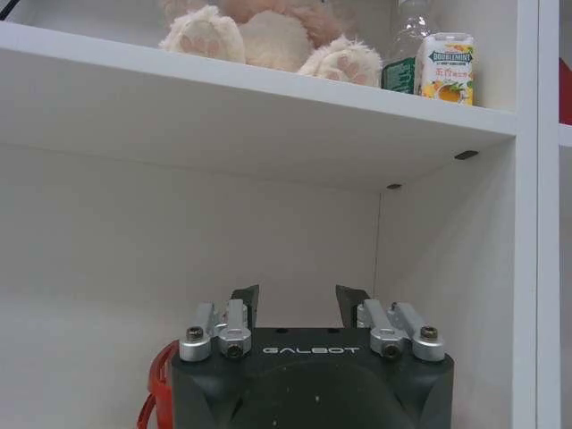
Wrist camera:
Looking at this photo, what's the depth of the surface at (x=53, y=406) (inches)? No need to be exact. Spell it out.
sixteen inches
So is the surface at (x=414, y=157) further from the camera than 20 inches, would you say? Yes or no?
no
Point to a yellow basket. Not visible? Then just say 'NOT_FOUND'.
NOT_FOUND
